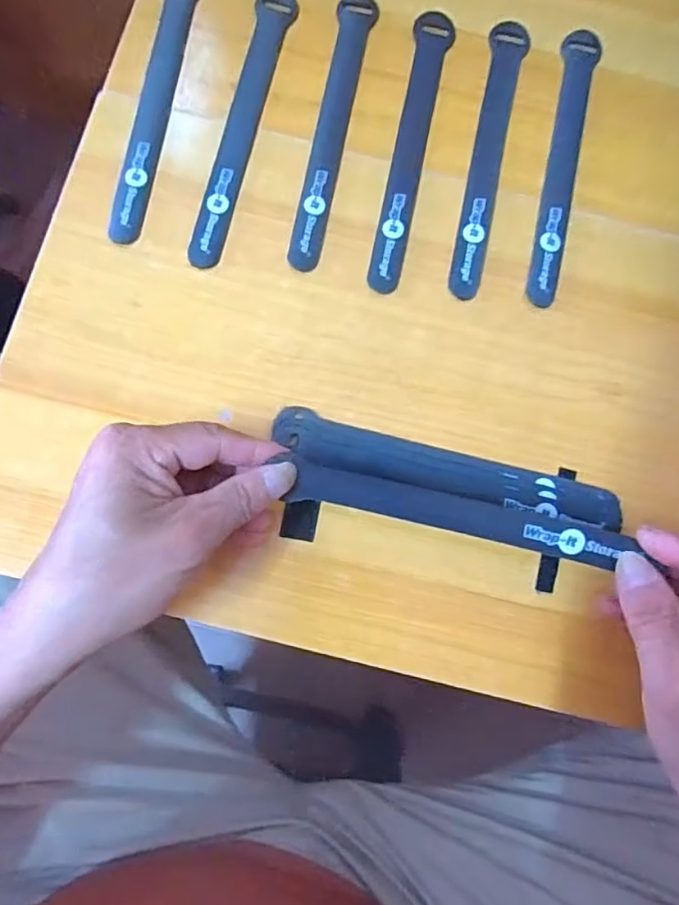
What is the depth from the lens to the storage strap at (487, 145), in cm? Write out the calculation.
Edges: (512, 22), (464, 300)
Real span across the line of sight ≈ 18.1 cm
Span in the image = √((512 − 464)² + (300 − 22)²) = 282 px
Focal length ≈ 580 px
Distance from the camera = focal length × real span / span in the image = 580 × 18.1 / 282 = 37.2 cm
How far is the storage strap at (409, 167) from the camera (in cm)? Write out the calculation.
Edges: (438, 12), (385, 293)
Real span across the line of sight ≈ 18.2 cm
Span in the image = √((438 − 385)² + (293 − 12)²) = 286 px
Distance from the camera = focal length × real span / span in the image = 580 × 18.2 / 286 = 36.9 cm
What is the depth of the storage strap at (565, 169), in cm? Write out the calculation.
Edges: (584, 29), (544, 308)
Real span across the line of sight ≈ 18.1 cm
Span in the image = √((584 − 544)² + (308 − 29)²) = 282 px
Distance from the camera = focal length × real span / span in the image = 580 × 18.1 / 282 = 37.2 cm
